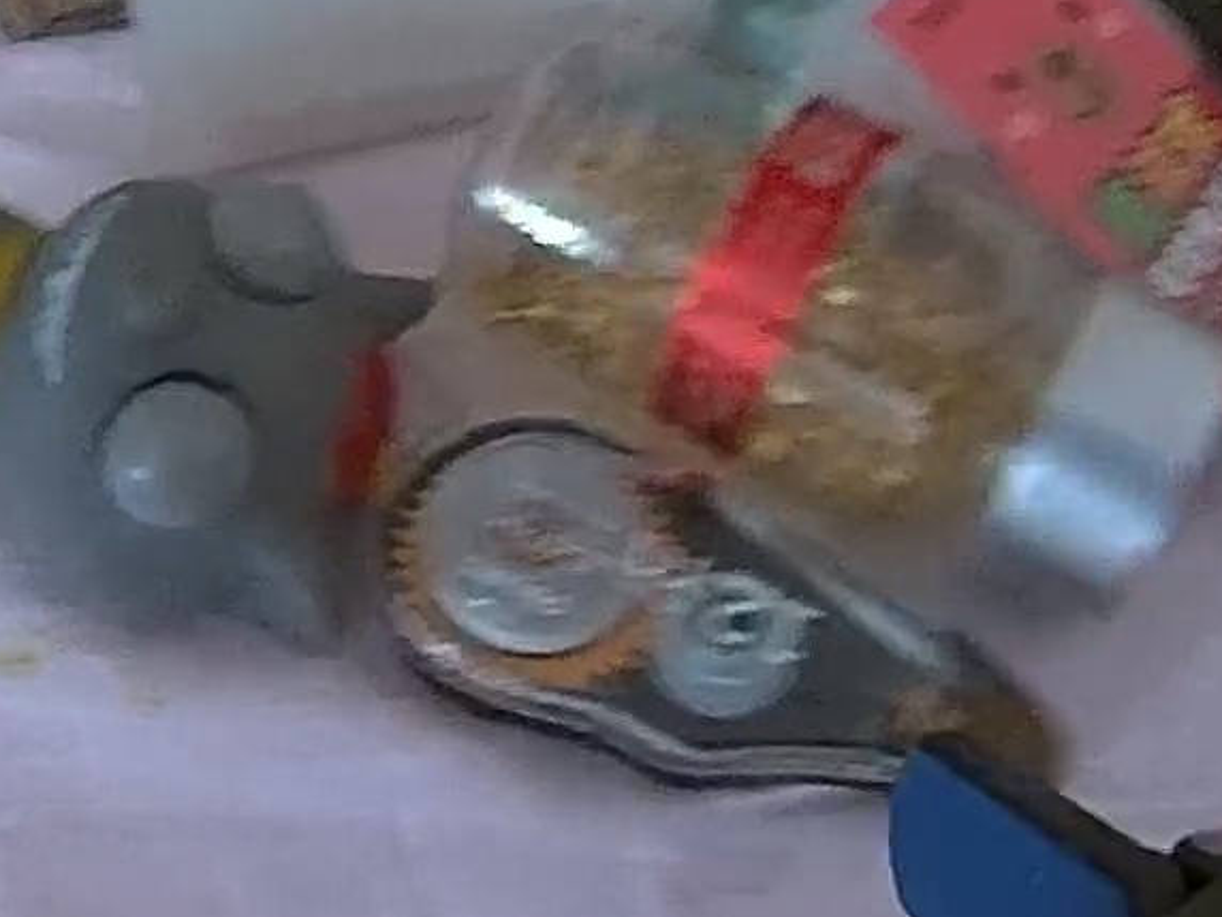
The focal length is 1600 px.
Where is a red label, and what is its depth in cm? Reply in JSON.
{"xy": [780, 302], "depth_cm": 17.3}
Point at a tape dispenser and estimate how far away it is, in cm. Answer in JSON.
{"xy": [652, 623], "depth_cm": 18.2}
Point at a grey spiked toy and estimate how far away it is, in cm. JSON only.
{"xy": [118, 387], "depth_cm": 17.2}
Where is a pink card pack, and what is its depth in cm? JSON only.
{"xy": [1122, 88], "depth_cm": 20.7}
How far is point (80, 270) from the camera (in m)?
0.17
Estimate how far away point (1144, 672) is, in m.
0.18
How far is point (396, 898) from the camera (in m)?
0.17
